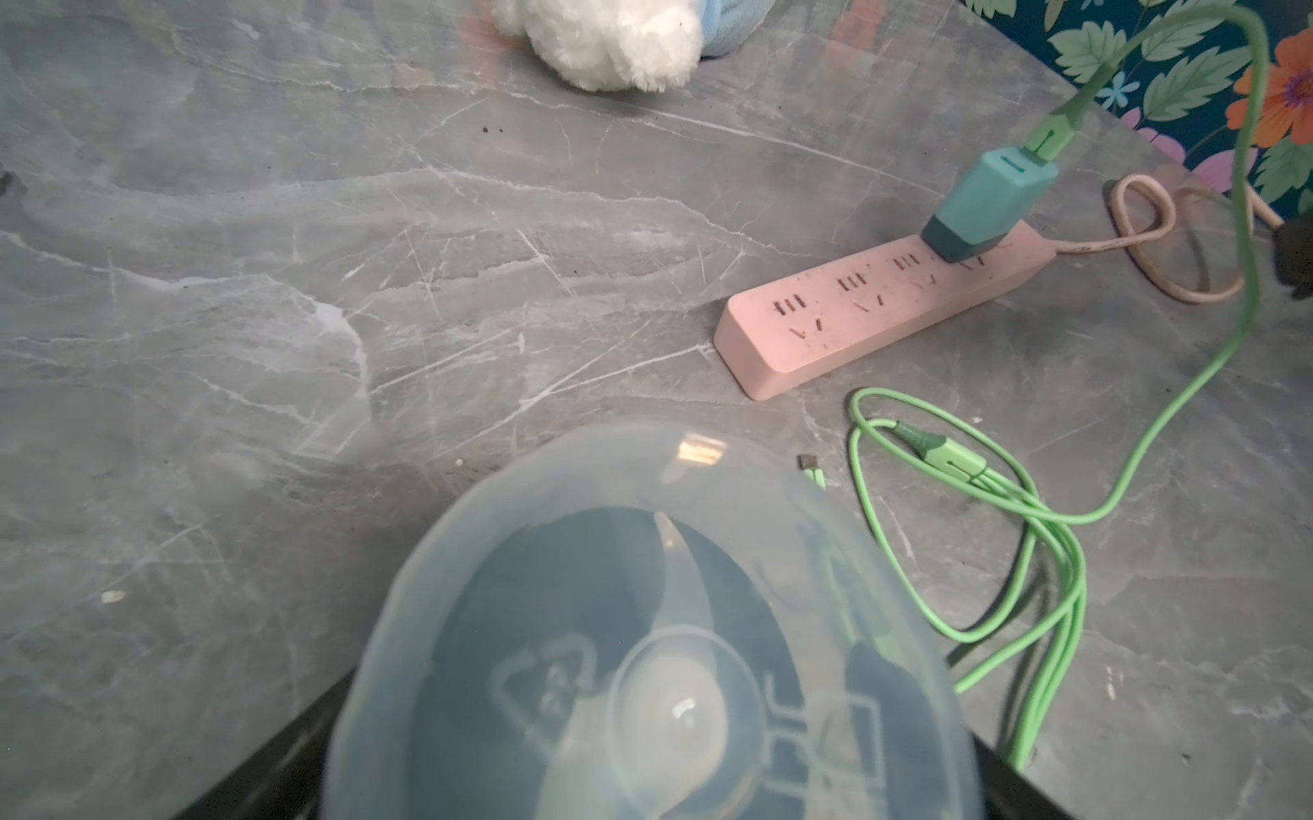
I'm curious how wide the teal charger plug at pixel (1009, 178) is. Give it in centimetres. 3.4 centimetres
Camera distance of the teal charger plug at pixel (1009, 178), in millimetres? 220 millimetres
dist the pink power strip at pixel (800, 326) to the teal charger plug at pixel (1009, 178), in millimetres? 124 millimetres
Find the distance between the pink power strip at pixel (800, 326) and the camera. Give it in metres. 0.214 metres
